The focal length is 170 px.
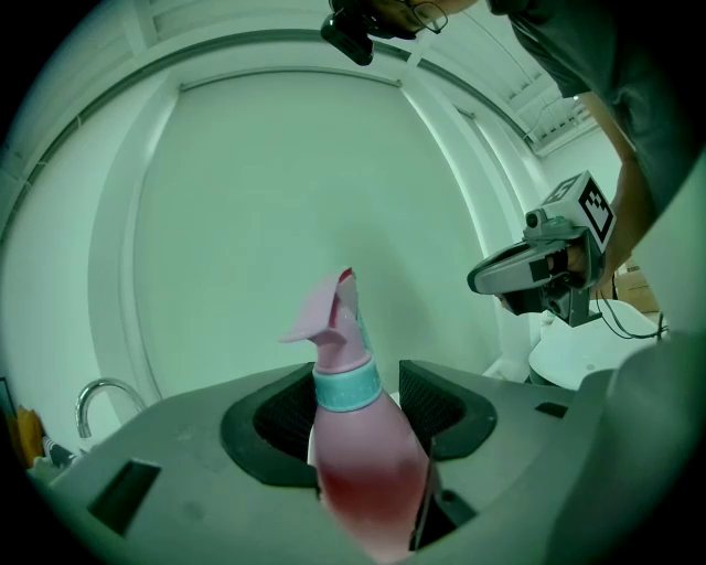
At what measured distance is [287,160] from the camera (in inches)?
20.03

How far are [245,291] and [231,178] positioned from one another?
1.325 ft

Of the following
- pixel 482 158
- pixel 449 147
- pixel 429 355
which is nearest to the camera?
pixel 429 355

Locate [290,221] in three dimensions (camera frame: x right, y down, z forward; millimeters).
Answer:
(-201, -189, 490)

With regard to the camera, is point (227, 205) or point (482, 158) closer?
point (227, 205)

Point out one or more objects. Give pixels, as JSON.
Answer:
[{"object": "bottle", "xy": [363, 465]}, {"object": "teal collar", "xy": [346, 386]}]

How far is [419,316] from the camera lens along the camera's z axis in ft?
1.920

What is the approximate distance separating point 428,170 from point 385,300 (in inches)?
27.72

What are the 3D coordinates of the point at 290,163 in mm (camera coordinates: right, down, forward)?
(-232, -426, 511)

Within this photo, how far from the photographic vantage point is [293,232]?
0.489 m

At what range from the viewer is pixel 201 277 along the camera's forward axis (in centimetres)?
39.1

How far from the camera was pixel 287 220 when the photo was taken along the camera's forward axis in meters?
0.487

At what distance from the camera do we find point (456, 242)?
2.288ft

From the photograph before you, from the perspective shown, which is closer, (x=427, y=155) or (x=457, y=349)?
(x=457, y=349)

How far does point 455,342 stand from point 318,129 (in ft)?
3.581

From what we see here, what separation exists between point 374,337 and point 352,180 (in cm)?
57.0

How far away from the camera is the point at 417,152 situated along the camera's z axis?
0.715 meters

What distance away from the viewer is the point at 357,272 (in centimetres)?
53.3
